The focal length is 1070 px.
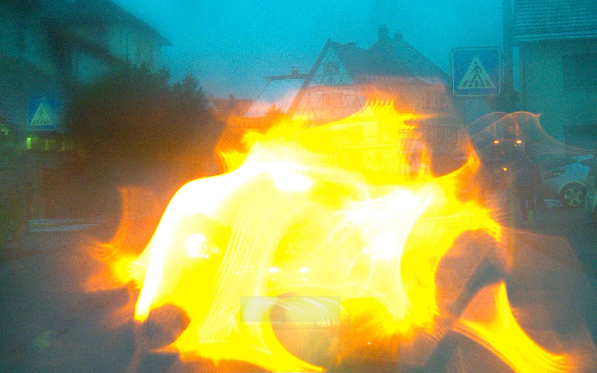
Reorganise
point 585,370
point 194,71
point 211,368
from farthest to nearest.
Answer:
point 194,71 > point 585,370 > point 211,368

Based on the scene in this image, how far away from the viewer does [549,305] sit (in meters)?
10.9

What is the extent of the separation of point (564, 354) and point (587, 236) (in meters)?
11.8

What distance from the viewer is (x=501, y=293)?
11951 mm

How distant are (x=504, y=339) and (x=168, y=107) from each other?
2617 cm

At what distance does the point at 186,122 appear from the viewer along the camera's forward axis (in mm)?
34877

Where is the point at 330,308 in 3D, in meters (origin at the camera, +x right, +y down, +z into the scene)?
(0.23, 0.84, 7.15)

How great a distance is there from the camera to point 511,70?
55.4ft

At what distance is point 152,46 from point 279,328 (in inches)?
2329

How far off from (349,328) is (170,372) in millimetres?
1254

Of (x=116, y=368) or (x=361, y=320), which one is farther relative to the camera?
(x=116, y=368)

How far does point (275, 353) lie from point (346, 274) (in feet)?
2.33

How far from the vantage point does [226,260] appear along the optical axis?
23.9ft

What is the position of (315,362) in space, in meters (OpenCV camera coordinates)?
(0.13, 1.19, 7.11)

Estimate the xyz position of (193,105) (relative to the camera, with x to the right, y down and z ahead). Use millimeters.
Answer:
(-3450, -2573, 35722)

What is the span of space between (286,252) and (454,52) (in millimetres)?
10355

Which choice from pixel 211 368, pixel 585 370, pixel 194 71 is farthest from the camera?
pixel 194 71

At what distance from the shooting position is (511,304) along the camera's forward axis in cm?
1114

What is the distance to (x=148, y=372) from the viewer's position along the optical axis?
738 cm

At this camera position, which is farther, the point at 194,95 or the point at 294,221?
the point at 194,95

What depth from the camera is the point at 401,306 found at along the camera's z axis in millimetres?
7272

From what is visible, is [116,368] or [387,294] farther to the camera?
[116,368]

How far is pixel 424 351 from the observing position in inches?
342
